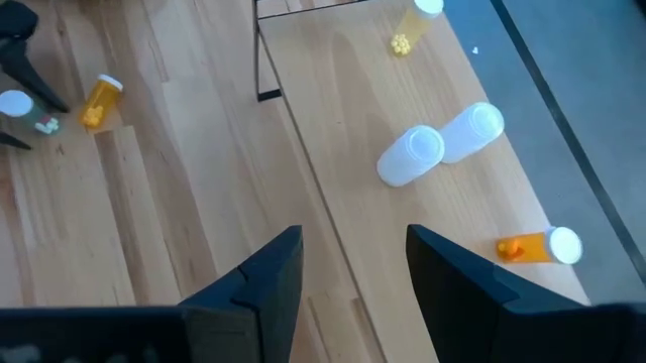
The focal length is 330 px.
Pushed sideways the long way to the frame's border, which border does the yellow-filled bottle located at <108, 87> hit, right or left?
A) right
B) left
Answer: A
To put a marker next to the yellow-filled bottle located at <108, 87> on the side farthest from the white bottle located at <416, 151>, should it go on the right or left of the yellow-filled bottle located at <108, 87> in the photo?
A) left
B) right
Answer: A
To set a block down between the yellow bottle located at <411, 34> and the orange bottle located at <550, 246> in the image, which side of the orange bottle located at <550, 246> should it go on, right or left?
A) right
B) left
Answer: B
Put a dot at the midpoint of the orange bottle located at <550, 246> and the white bottle located at <416, 151>: is the orange bottle located at <550, 246> to the dot's right or left?
A) right
B) left
Answer: A
In 'the yellow-filled bottle located at <108, 87> is ___ the camera than the orange bottle located at <550, 246>', which phrase, farther from or closer to, would make the sentence wrong?
A) closer to
B) farther from
Answer: A
If a fog effect that thickens with distance were added to this image, which of the white bottle located at <416, 151> or the yellow-filled bottle located at <108, 87> would look more washed out?
A) the yellow-filled bottle
B) the white bottle
Answer: A
